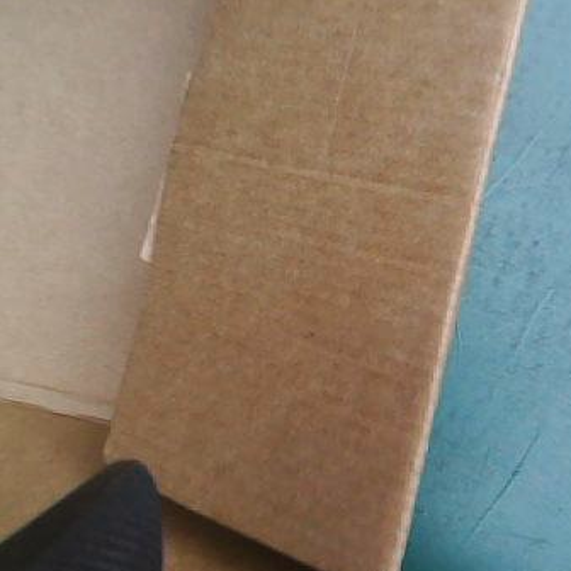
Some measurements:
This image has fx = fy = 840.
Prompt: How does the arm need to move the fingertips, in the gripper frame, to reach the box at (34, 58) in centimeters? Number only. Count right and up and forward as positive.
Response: [-13.3, 4.7, 20.8]

